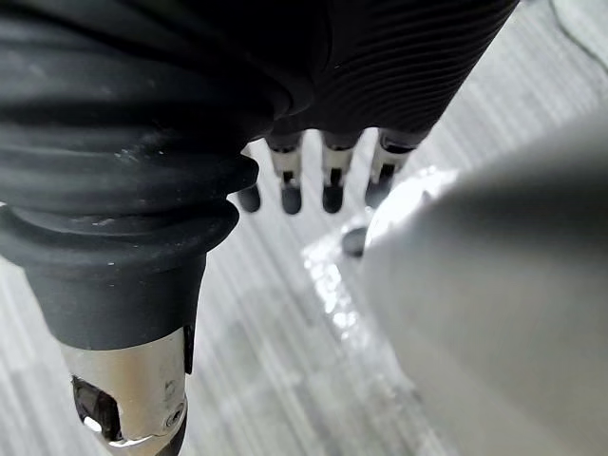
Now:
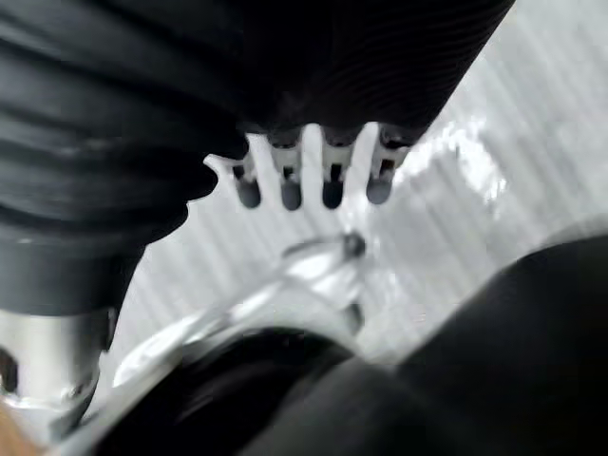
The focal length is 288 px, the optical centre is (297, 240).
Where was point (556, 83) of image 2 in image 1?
[511, 115]
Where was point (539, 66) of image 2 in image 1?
[493, 101]
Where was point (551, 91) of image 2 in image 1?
[507, 123]
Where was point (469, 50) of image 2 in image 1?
on the gripper
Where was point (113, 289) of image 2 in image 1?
on the gripper
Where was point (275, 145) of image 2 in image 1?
on the gripper
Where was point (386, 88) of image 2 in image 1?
on the gripper
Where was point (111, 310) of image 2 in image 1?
on the gripper
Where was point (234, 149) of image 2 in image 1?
on the gripper
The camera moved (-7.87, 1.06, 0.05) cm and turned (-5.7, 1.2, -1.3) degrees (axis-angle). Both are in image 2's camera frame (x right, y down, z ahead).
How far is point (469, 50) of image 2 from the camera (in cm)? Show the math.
In image 1: it moves with the camera, so can't triangulate
Depth by eye ~ 6.3 cm
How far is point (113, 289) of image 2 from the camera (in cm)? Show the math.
In image 1: it moves with the camera, so can't triangulate
Depth by eye ~ 6.4 cm
